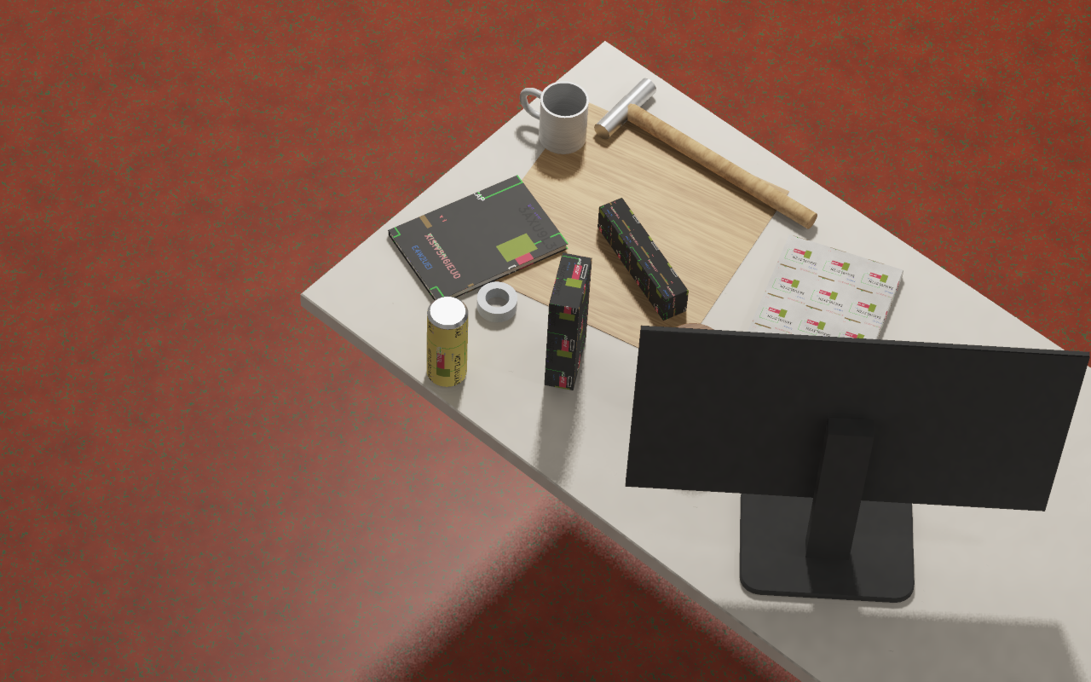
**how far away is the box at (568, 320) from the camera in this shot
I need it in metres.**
4.02 m

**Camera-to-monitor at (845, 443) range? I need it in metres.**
3.77 m

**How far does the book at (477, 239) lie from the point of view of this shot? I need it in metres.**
4.26 m

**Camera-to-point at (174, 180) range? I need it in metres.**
5.24 m

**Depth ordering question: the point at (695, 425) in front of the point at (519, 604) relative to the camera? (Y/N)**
Y

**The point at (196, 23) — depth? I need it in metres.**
5.45 m

